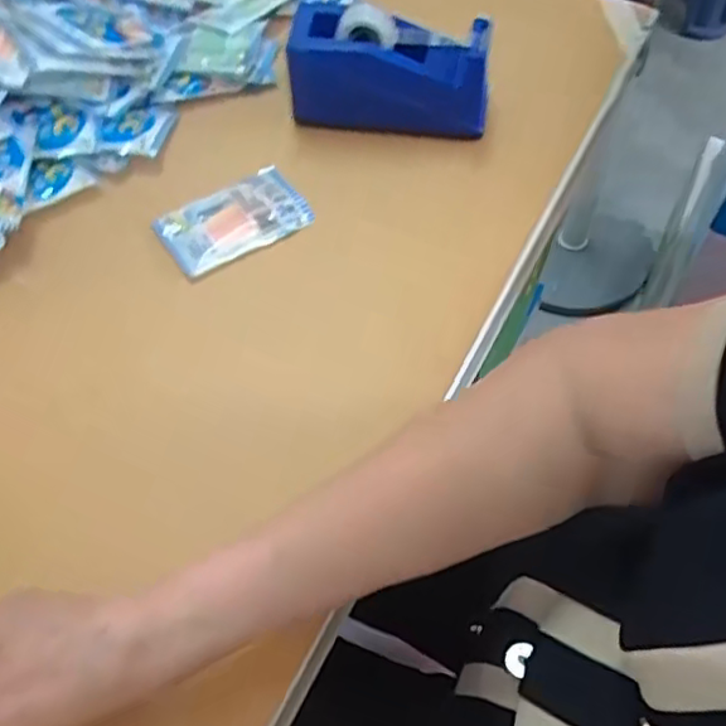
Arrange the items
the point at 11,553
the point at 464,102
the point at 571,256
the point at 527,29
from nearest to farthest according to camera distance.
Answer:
the point at 11,553 → the point at 464,102 → the point at 527,29 → the point at 571,256

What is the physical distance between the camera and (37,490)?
0.45 meters

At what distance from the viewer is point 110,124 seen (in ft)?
1.88

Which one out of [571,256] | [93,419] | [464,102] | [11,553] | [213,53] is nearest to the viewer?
[11,553]

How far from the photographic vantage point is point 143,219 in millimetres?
550

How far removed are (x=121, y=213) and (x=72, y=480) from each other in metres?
0.21

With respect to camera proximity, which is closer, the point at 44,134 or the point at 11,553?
the point at 11,553

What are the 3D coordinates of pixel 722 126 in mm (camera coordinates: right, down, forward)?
(731, -474, 1532)

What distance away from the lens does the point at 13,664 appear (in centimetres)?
29.3

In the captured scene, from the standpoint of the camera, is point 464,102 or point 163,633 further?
point 464,102

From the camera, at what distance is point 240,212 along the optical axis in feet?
1.77

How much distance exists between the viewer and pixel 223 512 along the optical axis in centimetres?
46.6

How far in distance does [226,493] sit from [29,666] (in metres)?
0.19

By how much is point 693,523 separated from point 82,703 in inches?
10.39

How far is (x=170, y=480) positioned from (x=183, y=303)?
123mm

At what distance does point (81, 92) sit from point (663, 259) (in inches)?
38.40

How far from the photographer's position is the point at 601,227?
1.34m

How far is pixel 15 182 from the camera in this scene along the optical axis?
544mm

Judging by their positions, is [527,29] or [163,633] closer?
[163,633]

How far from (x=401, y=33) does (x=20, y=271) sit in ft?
1.05

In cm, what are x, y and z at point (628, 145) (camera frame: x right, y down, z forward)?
(47.8, -38.7, 135.7)

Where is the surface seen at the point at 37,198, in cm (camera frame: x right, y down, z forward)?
(-24.0, -11.9, 55.4)

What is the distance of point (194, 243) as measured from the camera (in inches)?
20.89
